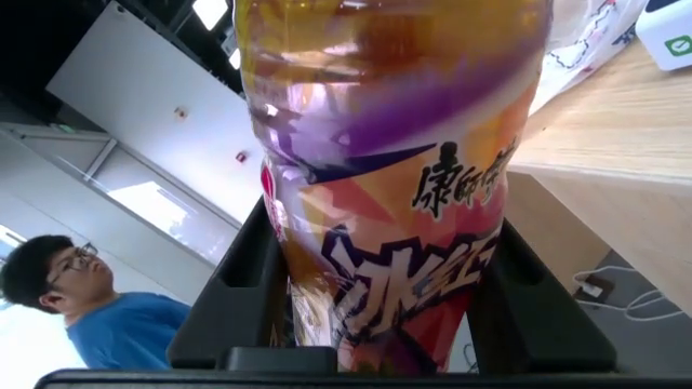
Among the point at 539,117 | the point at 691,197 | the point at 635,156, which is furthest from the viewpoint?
the point at 539,117

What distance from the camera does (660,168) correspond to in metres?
0.261

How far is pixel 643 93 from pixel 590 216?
15.9 centimetres

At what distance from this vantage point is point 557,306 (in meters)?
0.074

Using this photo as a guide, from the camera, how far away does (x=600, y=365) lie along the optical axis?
6.4 centimetres

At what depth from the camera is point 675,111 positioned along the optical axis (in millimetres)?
278

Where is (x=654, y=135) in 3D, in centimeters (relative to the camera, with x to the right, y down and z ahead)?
(25.0, -4.8, 28.3)

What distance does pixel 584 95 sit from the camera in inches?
15.23

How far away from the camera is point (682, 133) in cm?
26.3

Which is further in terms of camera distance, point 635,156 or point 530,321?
point 635,156

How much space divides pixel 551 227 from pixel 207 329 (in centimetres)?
143.6

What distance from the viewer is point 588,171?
32.0cm

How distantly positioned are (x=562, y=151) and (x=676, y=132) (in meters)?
0.102

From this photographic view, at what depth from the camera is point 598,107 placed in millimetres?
358

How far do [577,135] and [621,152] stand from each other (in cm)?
6.5

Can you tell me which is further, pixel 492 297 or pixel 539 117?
pixel 539 117

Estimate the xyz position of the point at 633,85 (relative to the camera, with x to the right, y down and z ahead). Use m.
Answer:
(0.275, -0.104, 0.333)
